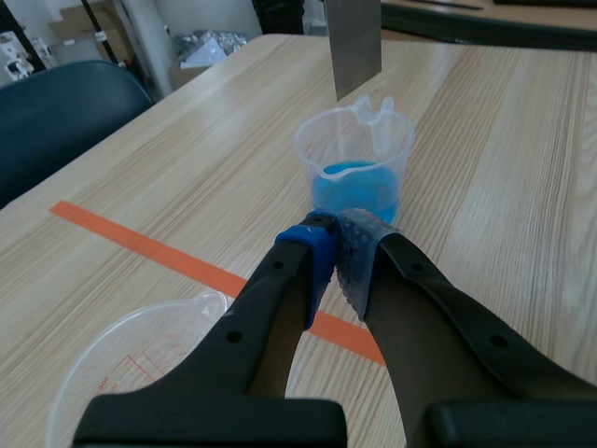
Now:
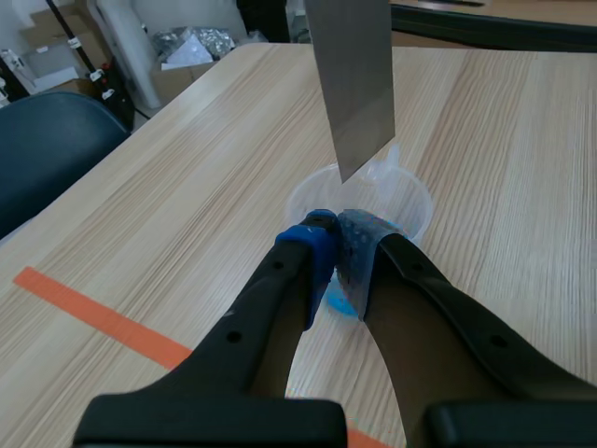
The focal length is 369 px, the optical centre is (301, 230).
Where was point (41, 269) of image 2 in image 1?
[74, 202]
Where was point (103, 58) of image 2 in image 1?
[125, 54]
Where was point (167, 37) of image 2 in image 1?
[188, 38]
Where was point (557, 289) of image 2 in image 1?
[521, 225]
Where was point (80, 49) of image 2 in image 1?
[106, 43]
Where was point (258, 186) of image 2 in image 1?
[270, 144]
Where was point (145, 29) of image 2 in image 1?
[167, 30]
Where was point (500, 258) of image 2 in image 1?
[475, 201]
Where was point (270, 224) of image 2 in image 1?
[281, 170]
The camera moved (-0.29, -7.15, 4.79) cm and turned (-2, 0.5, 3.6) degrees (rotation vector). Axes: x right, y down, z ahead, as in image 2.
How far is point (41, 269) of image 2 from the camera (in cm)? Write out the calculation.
Same point in image 1: (74, 202)
Lens distortion: small
Corrected for the turn = (74, 202) rotated by (2, -0.5, -3.6) degrees = (67, 203)
Disparity in y = 203 - 269 = -66 px
Pixels from centre = 203 - 230 = -27 px
Depth = (focal length * move down - pixels from centre * move ahead) / disparity = (369 * (-7.15) - (-27) * 4.79) / (-66) = (-2638.35 - (-129.33)) / (-66) = -2509.02 / (-66) = 38.0 cm
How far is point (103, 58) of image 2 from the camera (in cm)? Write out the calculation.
Same point in image 1: (125, 54)
Lens distortion: small
Corrected for the turn = (125, 54) rotated by (2, -0.5, -3.6) degrees = (107, 49)
Disparity in y = 49 - 58 = -9 px, too small to triangulate
Depth by eye ≈ 206.7 cm
